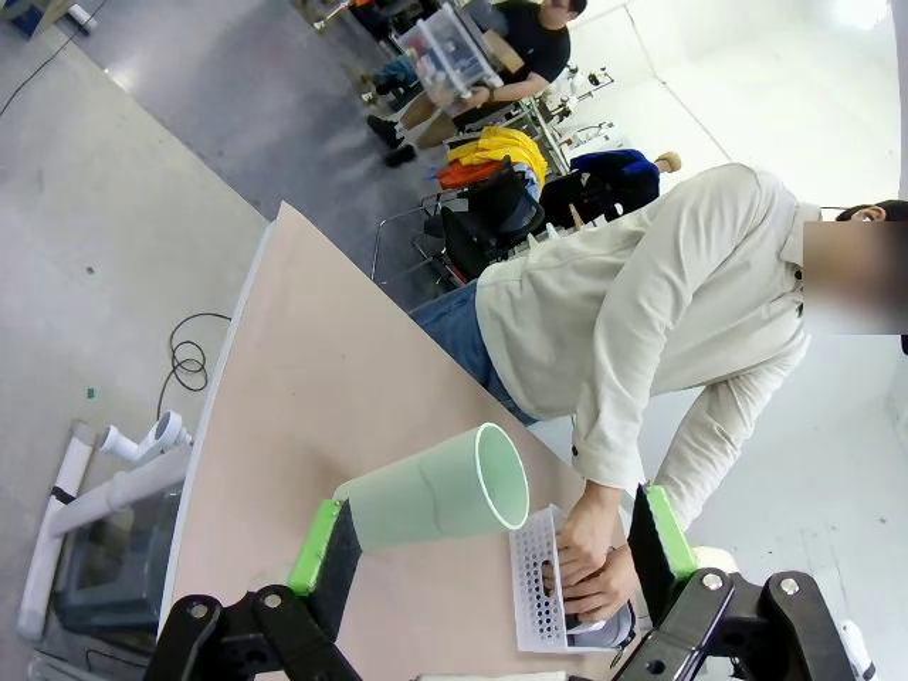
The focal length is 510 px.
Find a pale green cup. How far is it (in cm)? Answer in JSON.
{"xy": [461, 488], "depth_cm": 37.3}
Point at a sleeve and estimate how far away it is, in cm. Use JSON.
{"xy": [704, 219], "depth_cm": 63.2}
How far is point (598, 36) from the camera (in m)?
5.26
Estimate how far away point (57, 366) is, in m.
0.95
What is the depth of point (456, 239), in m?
2.49
